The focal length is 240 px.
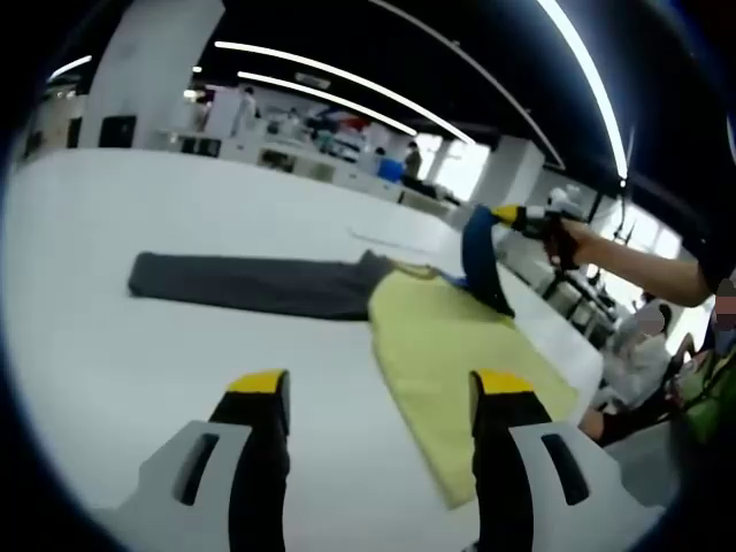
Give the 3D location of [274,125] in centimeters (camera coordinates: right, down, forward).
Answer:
(-240.5, -333.8, 458.7)

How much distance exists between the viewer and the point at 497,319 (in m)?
0.451

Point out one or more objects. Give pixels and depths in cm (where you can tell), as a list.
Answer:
- dark grey garment [259, 284]: 27.4 cm
- white table [173, 368]

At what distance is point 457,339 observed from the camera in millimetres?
339

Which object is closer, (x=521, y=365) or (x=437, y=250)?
(x=521, y=365)

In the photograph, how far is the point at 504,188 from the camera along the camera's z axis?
3934 millimetres

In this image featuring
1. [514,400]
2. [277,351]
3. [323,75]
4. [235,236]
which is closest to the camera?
[514,400]

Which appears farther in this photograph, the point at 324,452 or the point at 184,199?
the point at 184,199

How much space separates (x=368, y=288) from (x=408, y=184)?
2838 mm

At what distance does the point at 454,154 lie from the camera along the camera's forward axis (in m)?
5.451

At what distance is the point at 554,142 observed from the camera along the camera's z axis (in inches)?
123.40

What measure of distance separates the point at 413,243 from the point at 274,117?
235.88 inches

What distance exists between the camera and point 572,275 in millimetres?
796

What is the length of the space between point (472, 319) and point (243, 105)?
2.409m

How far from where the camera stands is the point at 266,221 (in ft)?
1.468

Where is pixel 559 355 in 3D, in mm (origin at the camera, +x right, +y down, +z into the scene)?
(413, 195, 418)

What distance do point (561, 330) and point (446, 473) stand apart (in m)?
0.657

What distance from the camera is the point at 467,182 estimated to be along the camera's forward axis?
5095mm
